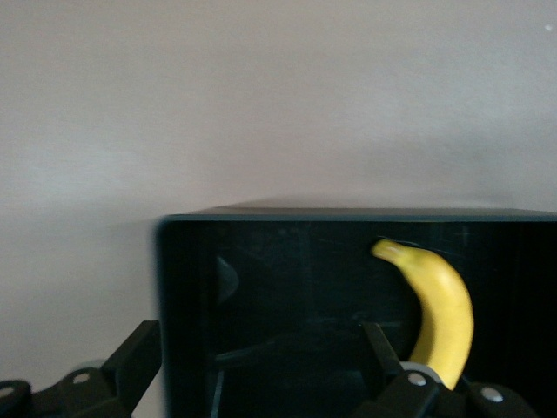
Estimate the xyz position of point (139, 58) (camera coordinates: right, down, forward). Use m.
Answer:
(-0.122, -0.132, 0.288)

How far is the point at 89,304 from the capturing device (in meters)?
0.321

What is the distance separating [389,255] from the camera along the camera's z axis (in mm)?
298

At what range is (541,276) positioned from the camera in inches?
11.61

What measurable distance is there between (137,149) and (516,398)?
0.303 meters

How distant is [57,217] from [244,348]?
0.215 metres

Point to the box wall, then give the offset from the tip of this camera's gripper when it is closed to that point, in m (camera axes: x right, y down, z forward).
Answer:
(184, 305), offset (-0.069, 0.013, 0.110)

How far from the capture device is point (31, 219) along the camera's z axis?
30.8cm

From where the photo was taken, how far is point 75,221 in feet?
1.013

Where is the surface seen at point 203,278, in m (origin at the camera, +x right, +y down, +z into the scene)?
(-0.073, 0.061, 0.316)

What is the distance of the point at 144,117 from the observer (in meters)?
0.295

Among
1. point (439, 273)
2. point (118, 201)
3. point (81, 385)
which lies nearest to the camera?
point (81, 385)

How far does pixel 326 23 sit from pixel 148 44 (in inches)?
6.04

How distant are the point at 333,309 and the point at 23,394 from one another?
261 millimetres

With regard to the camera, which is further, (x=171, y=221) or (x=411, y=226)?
(x=411, y=226)

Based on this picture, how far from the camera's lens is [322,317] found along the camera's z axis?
32.4 cm

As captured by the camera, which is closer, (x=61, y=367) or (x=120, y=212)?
(x=120, y=212)

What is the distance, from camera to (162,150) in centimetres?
30.0

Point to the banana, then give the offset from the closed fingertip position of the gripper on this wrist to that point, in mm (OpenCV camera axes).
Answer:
[439,308], offset (145, 19, 120)
